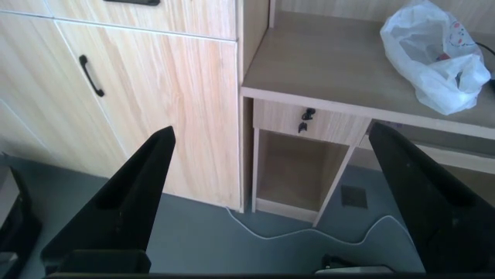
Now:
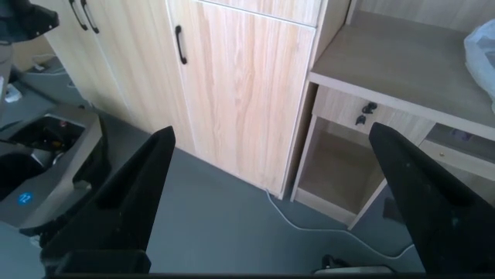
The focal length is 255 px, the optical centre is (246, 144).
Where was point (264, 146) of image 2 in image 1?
[212, 166]
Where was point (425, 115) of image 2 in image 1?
[360, 113]
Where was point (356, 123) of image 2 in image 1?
[299, 130]
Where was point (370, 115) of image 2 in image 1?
[311, 121]
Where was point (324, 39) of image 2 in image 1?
[249, 49]
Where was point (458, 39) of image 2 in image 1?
[375, 30]
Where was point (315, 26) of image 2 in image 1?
[235, 40]
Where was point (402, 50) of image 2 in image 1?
[328, 48]
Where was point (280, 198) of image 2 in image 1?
[241, 211]
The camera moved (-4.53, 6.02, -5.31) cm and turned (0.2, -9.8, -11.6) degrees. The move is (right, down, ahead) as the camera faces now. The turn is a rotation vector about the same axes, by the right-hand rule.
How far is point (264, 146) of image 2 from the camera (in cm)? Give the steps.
Match in image 1: (212, 166)
Lens distortion: small
With the camera's turn undone = (212, 166) rotated by (-0.2, 9.8, 11.6) degrees = (252, 164)
Shift in y = 164 - 146 = 18 px
Pixels from centre = 164 - 144 = 20 px
Depth = (focal length * move down - pixels from centre * move ahead) / shift = (255 * 6.02 - 20 * (-5.31)) / 18 = (1535.1 - (-106.2)) / 18 = 1641.3 / 18 = 91.2 cm
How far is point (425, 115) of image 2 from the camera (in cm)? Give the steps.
Match in image 1: (360, 113)
Lens distortion: small
With the camera's turn undone = (360, 113) rotated by (-0.2, 9.8, 11.6) degrees = (421, 141)
Shift in y = 141 - 115 = 26 px
Pixels from centre = 141 - 144 = -3 px
Depth = (focal length * move down - pixels from centre * move ahead) / shift = (255 * 6.02 - (-3) * (-5.31)) / 26 = (1535.1 - 15.93) / 26 = 1519.17 / 26 = 58.4 cm
